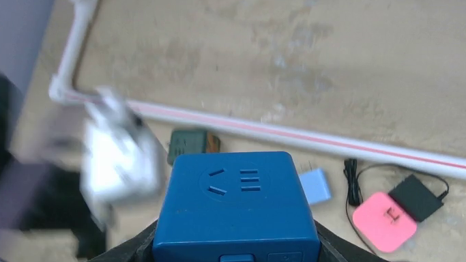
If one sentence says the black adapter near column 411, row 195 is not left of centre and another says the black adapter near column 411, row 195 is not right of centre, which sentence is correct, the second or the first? the first
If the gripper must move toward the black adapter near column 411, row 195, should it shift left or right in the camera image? right
